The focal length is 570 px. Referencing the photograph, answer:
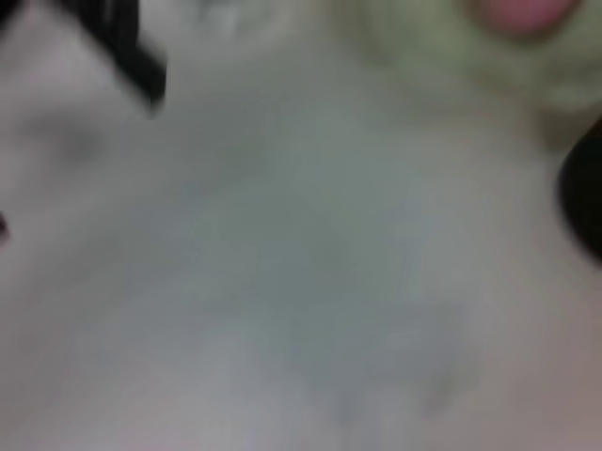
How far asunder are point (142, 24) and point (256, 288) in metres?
0.158

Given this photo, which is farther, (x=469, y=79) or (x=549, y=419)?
(x=469, y=79)

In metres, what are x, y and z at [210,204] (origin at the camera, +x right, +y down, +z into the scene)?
(-0.048, -0.011, 0.280)

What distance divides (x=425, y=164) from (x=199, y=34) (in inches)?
5.43

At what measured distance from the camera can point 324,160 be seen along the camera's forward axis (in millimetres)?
287

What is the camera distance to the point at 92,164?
286mm

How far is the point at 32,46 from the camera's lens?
0.306 metres

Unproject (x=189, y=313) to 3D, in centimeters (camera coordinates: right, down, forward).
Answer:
(-5.4, 4.0, 26.4)

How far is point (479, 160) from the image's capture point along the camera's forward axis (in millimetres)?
286

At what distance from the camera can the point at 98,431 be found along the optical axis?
0.249 m

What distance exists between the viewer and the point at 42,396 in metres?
0.253

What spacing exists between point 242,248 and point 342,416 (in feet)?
0.294

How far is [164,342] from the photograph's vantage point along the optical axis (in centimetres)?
26.0

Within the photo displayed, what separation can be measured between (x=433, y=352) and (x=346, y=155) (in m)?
0.104

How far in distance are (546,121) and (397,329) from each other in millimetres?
132

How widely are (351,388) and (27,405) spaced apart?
142 mm

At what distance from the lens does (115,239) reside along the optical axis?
0.902 ft

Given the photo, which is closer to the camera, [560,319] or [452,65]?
[560,319]

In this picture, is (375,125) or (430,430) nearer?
(430,430)

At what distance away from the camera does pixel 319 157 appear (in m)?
0.287

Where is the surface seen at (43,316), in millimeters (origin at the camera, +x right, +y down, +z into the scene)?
(-121, 41, 264)
